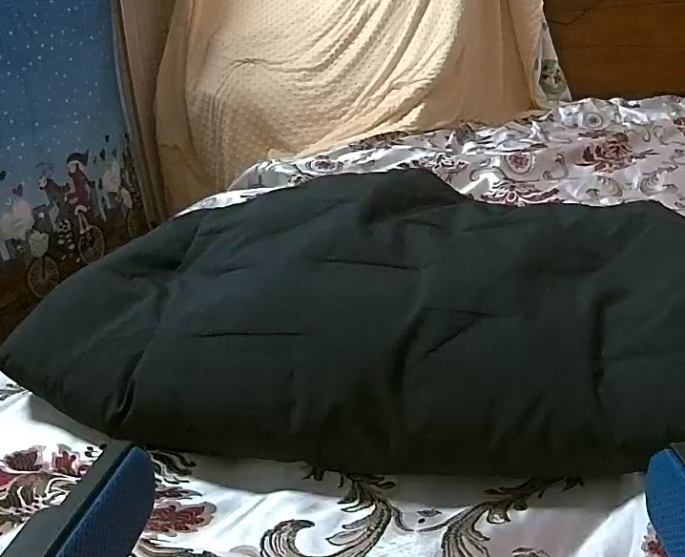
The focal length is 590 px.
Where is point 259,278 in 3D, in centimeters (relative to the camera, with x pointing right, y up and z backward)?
(-5.3, 0.0, -37.2)

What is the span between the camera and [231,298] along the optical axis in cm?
36.7

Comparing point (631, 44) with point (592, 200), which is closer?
point (592, 200)

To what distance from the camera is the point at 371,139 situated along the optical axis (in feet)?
4.330

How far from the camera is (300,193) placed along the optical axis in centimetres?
48.8

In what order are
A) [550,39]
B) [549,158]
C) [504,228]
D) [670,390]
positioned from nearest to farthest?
1. [670,390]
2. [504,228]
3. [549,158]
4. [550,39]

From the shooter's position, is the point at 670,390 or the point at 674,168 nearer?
the point at 670,390

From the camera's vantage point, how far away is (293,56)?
5.122 feet

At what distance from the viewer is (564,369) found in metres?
0.279

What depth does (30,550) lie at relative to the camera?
73 millimetres

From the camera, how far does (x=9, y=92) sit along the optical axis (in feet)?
3.472

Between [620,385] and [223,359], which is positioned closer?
[620,385]

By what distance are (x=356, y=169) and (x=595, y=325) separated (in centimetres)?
82.2

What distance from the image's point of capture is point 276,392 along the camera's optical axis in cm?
31.9

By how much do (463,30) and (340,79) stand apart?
384 mm

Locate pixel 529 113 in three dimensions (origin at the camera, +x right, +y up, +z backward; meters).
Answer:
(0.587, 0.529, -1.751)

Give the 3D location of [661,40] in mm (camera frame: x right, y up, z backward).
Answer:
(1043, 797, -1625)

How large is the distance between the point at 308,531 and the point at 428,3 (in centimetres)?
159.4

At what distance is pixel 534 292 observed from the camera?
1.051ft

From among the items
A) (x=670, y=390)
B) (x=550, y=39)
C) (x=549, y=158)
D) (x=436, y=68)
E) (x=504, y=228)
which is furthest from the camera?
(x=550, y=39)

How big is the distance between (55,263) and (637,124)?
4.906 feet

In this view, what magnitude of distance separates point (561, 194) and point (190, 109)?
1.150 meters

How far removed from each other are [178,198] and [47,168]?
0.575 metres
